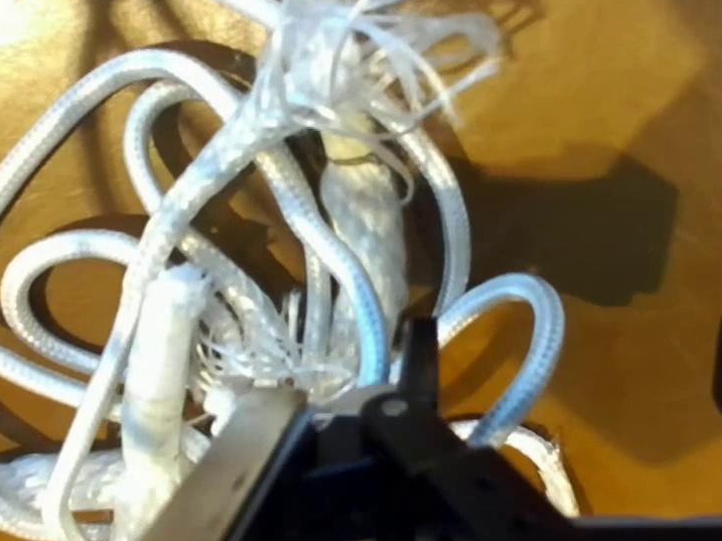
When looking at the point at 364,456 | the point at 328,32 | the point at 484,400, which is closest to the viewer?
the point at 364,456

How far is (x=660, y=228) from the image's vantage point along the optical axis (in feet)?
0.600

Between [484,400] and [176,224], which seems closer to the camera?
[176,224]

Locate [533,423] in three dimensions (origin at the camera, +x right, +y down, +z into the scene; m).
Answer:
(0.051, 0.045, 0.211)

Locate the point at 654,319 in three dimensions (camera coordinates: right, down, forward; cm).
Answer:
(8.1, 1.3, 19.3)

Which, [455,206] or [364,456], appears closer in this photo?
[364,456]

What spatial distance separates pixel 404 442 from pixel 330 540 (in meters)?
0.021

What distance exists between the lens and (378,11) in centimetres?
16.6

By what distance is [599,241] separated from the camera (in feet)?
0.610

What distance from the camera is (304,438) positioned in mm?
113

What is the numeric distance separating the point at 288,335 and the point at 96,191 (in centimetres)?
5.9

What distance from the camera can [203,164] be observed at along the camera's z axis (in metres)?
0.170

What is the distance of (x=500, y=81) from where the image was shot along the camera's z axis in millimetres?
173

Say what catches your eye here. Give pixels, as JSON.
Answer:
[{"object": "tangled white rope", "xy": [154, 372]}]

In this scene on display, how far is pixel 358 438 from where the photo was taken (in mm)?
119

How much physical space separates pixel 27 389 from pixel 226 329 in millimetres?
65

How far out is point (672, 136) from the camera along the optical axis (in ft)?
0.569

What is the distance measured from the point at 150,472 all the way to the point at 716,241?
0.527ft
